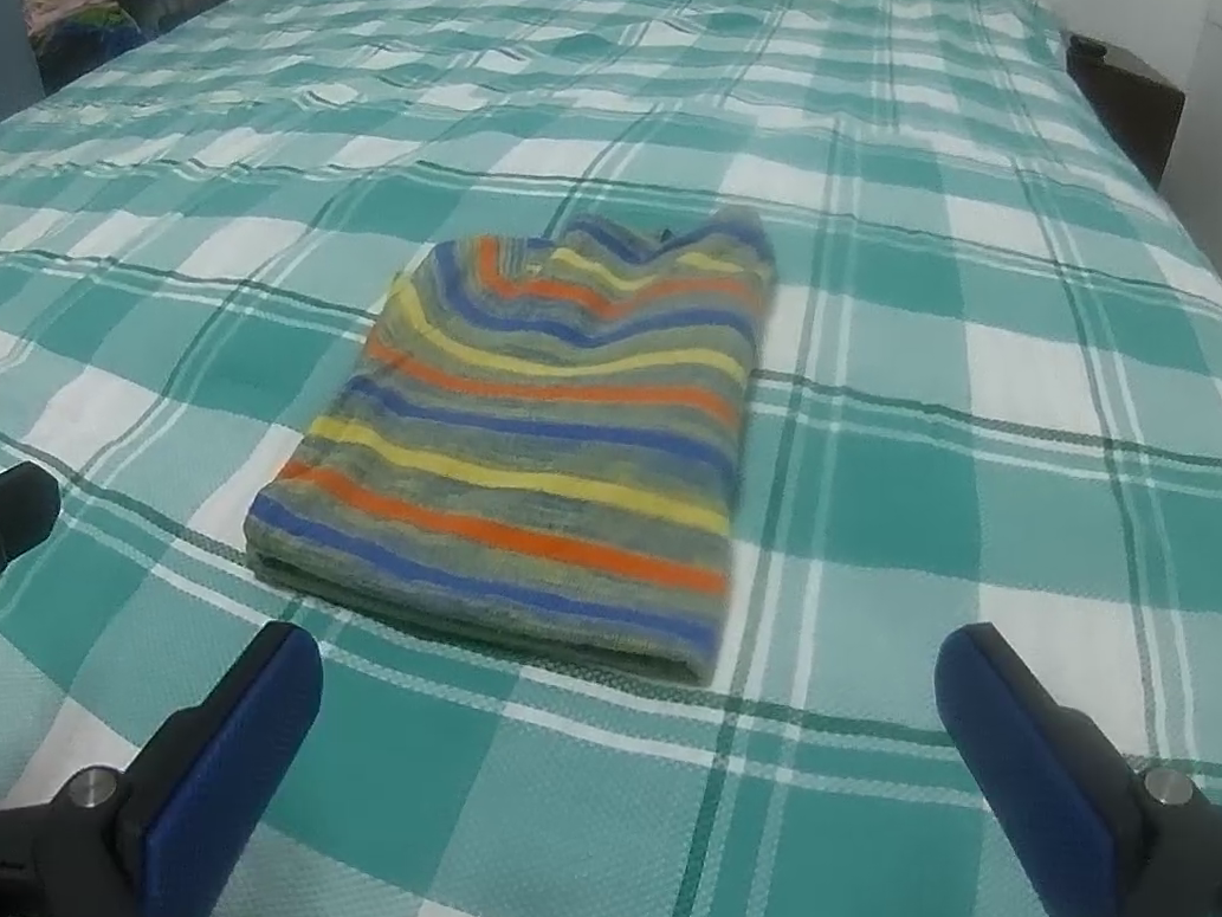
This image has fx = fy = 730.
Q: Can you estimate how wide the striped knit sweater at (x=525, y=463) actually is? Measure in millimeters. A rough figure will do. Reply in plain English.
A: I'd put it at 176 mm.
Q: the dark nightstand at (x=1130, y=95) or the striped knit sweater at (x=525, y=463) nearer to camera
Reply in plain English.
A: The striped knit sweater is closer to the camera.
